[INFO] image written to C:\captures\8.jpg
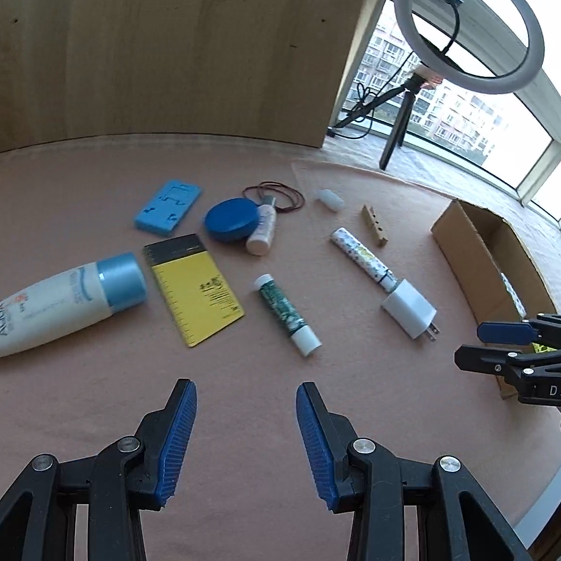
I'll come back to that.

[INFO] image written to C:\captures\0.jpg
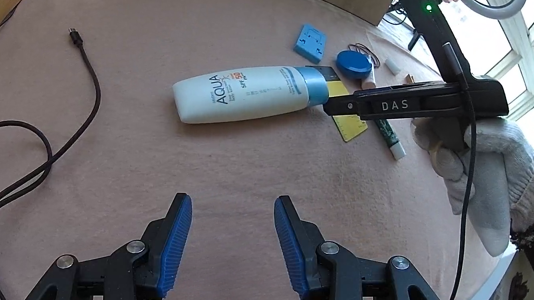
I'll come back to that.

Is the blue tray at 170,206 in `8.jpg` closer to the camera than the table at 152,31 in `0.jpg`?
No.
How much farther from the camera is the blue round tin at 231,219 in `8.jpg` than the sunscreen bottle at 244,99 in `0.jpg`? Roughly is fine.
6 centimetres.
